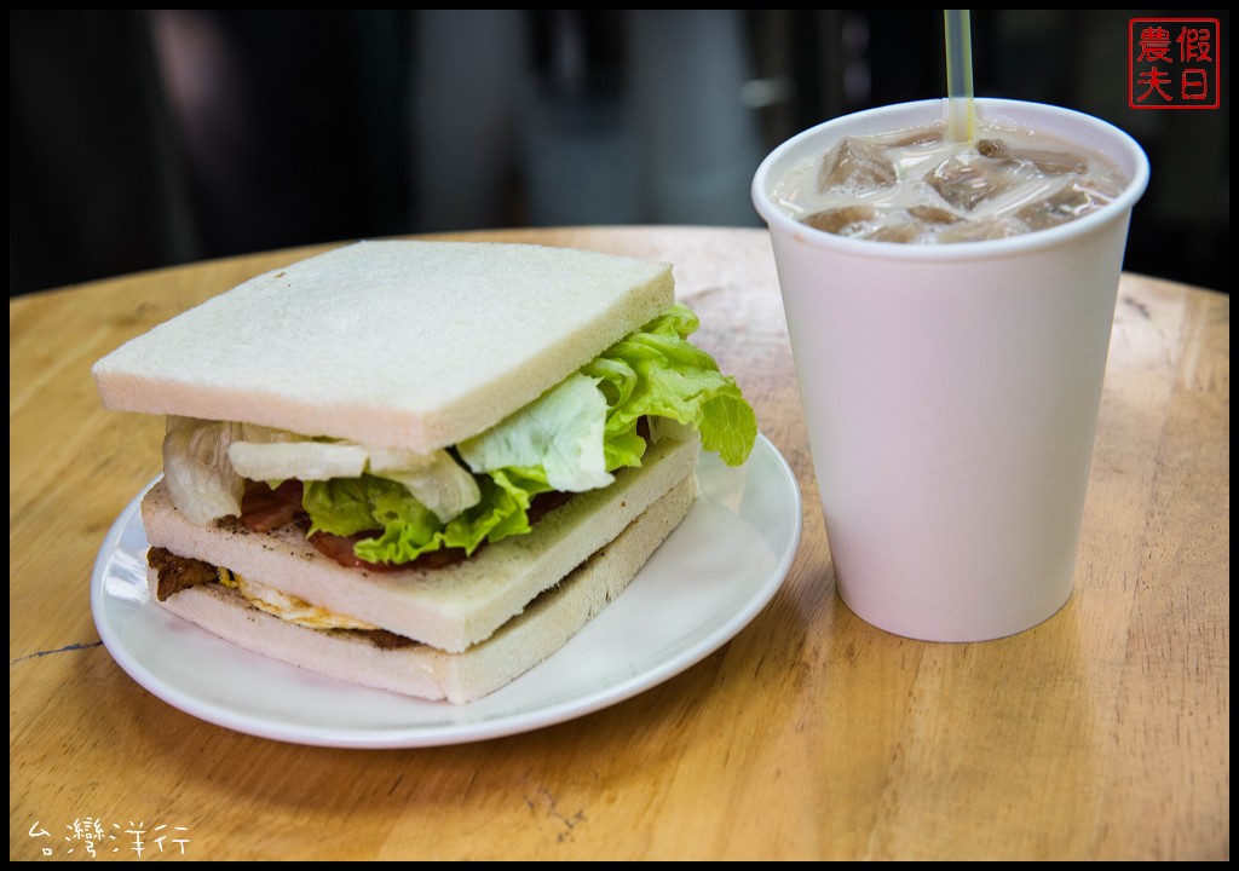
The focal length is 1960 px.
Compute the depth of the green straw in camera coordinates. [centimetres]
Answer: 44
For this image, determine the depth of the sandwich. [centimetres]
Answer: 44
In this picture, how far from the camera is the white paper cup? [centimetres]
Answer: 42
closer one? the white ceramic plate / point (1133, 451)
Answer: white ceramic plate
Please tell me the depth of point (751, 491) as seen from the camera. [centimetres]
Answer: 50
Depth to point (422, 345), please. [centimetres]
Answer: 46
